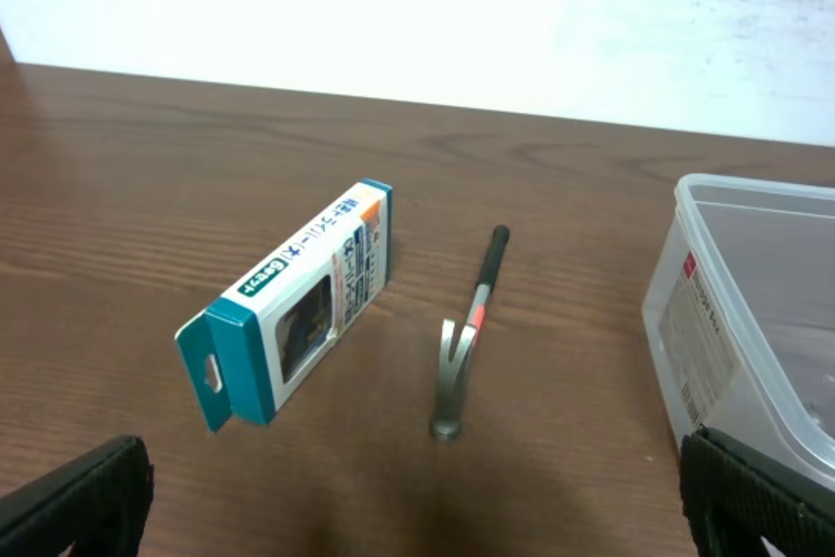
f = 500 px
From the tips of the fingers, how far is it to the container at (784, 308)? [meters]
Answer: 0.338 meters
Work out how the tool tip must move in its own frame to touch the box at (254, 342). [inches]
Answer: 3.1 inches to the left; 2.0 inches down; 4.6 inches forward
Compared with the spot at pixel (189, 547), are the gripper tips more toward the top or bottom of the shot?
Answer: top
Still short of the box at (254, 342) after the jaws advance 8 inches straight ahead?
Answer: no
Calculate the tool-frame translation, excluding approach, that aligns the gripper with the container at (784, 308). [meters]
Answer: 0.237 meters to the right; 0.092 meters down
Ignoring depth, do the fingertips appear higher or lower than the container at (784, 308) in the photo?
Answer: lower
